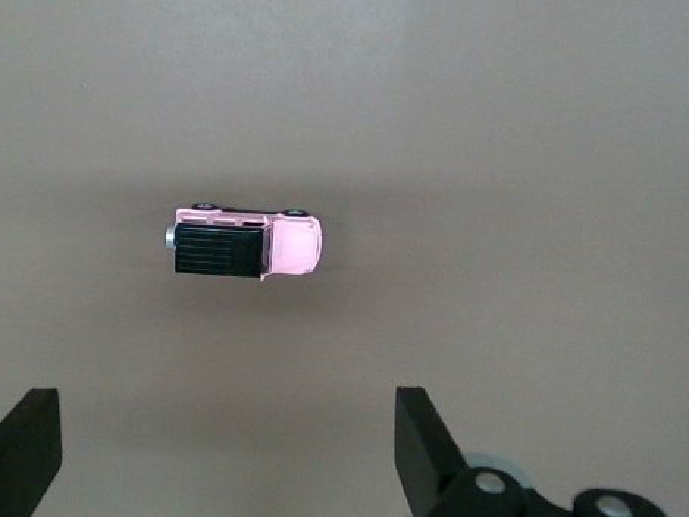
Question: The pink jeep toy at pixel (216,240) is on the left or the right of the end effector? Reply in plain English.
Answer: Horizontally, the pink jeep toy at pixel (216,240) is offset from the gripper to the left.

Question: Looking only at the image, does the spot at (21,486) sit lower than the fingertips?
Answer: Yes.

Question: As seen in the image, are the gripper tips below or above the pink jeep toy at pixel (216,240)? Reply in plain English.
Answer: In the image, the gripper tips are below the pink jeep toy at pixel (216,240).

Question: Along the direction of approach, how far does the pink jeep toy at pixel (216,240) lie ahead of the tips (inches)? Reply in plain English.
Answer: Along where the gripper points, the separation between its tips and the pink jeep toy at pixel (216,240) is 11.4 in.

